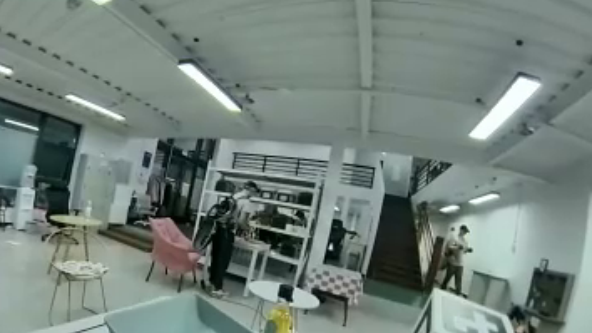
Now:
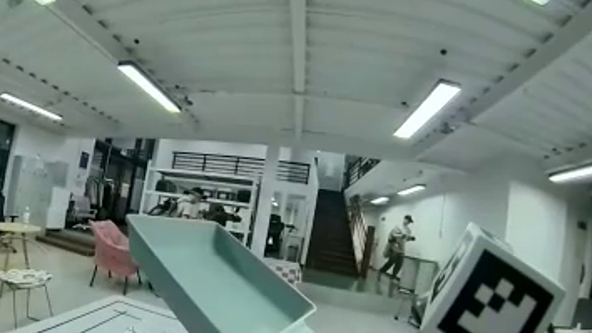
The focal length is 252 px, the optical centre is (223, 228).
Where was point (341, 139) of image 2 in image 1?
[411, 140]
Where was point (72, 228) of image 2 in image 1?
[133, 224]
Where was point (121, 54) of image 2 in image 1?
[181, 53]
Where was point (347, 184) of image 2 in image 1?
[414, 190]
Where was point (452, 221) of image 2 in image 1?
[526, 235]
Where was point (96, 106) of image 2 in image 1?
[157, 106]
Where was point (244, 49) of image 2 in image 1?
[307, 43]
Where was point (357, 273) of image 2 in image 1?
[421, 287]
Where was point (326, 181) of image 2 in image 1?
[392, 186]
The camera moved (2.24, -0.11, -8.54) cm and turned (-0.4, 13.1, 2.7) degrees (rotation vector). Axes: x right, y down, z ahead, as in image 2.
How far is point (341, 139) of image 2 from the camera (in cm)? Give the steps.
Same point in image 1: (411, 140)
Lens distortion: too large to triangulate
Estimated depth ≈ 383.0 cm
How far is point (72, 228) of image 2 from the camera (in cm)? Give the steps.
Same point in image 1: (133, 224)
Lens distortion: too large to triangulate
Estimated depth ≈ 496.6 cm
